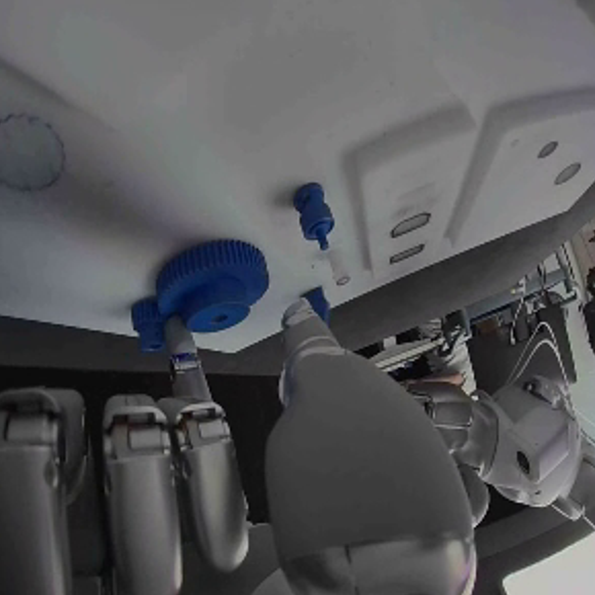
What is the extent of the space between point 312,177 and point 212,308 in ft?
0.215

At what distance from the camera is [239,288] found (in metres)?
0.131

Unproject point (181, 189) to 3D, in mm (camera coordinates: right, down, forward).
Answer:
(-39, -32, 90)

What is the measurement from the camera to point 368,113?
0.293 feet

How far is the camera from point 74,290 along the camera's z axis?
0.105m

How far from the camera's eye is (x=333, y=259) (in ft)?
0.559

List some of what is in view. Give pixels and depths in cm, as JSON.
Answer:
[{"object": "blue gear", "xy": [208, 282], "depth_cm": 12.5}]

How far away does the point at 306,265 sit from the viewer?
178 millimetres

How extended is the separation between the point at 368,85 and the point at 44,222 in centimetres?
11.1

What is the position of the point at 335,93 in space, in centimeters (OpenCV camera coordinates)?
(1.3, -5.0, 7.9)

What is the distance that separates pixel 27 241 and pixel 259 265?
0.101 meters

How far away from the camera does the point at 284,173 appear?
10.3cm

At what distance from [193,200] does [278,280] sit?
0.091 m

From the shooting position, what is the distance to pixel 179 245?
0.376 ft

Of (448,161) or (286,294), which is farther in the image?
(286,294)

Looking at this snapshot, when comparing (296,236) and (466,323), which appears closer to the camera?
(296,236)

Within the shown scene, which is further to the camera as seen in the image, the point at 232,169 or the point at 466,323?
the point at 466,323

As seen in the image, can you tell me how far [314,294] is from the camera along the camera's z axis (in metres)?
0.214
